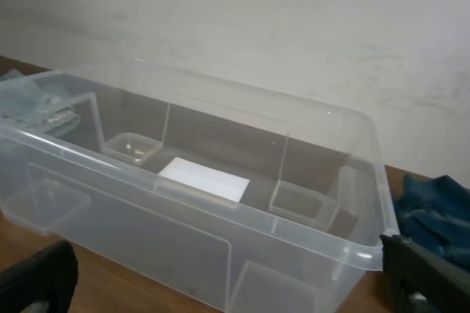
the container at pixel 208,176 forward distance from tips along the gripper's axis (centimetres) ... 31
